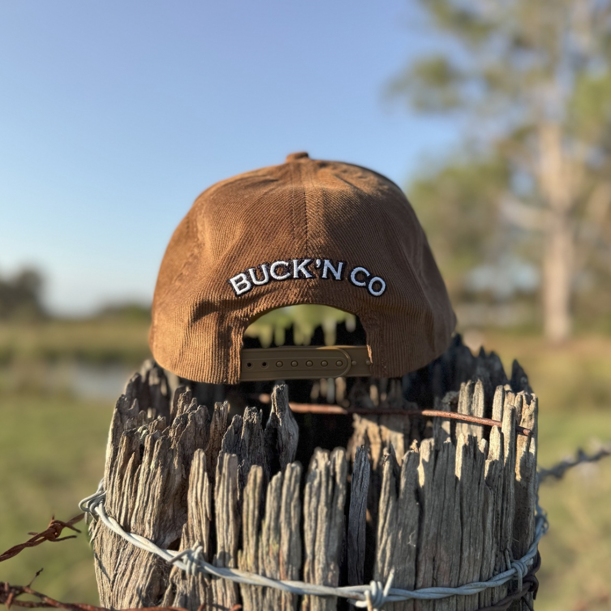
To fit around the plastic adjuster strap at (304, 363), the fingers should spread 19 millimetres.
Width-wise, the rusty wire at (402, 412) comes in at 4 millimetres.
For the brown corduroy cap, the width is 164 millimetres.
